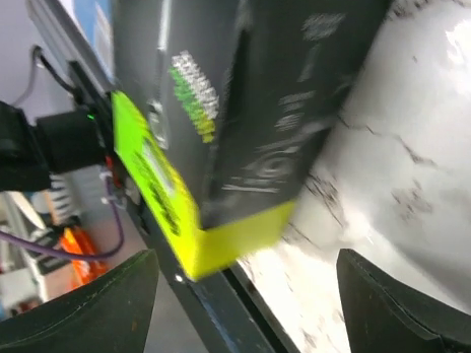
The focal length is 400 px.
**Is the gripper pointing at the box at pixel (241,56) tightly enough, meaning within 4.3 cm? Reply YES or NO.**
NO.

**How far in front of the tool tip does the box at pixel (241,56) sit along the gripper's pointing direction, ignoring sideways offset?**
It's 2.1 cm.

